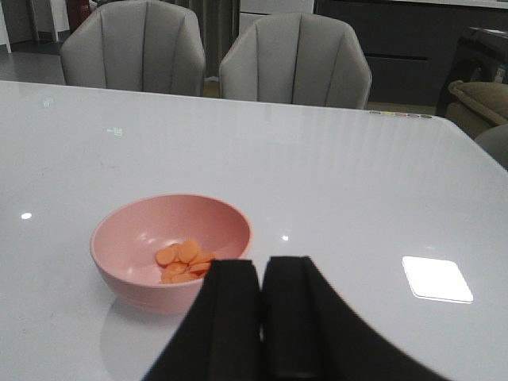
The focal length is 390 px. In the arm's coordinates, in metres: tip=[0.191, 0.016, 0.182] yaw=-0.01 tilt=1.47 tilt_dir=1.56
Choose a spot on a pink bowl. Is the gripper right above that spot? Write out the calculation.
Pink bowl: at (128, 238)
Spot straight below the gripper: (261, 288)
Error right in the picture: about -0.119 m
Error up in the picture: about 0.214 m
Picture right, in the arm's axes = (cos(yaw), sin(yaw)) = (cos(-0.01), sin(-0.01)) = (1.000, -0.010)
Picture up, in the arm's axes = (-sin(yaw), cos(yaw)) = (0.010, 1.000)
Move = error right * picture right + error up * picture up = -0.119 * (1.000, -0.010) + 0.214 * (0.010, 1.000) = (-0.117, 0.215) m
New position = tip + move = (0.191, 0.016) + (-0.117, 0.215) = (0.074, 0.231) m
Length of the move = sqrt((-0.117)^2 + 0.215^2) = 0.245 m
Lined up (within 0.02 m)? 0.245 >= 0.02, so no
